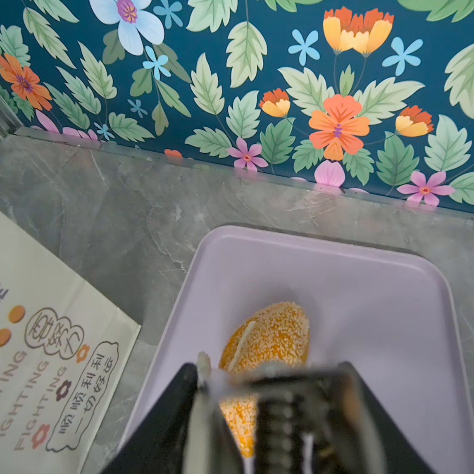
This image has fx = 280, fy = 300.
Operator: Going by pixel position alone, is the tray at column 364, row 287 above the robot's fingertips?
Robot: yes
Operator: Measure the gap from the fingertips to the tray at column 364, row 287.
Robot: 22.5 cm
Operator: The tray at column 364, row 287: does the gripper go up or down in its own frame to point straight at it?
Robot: down
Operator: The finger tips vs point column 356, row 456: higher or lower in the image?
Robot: higher
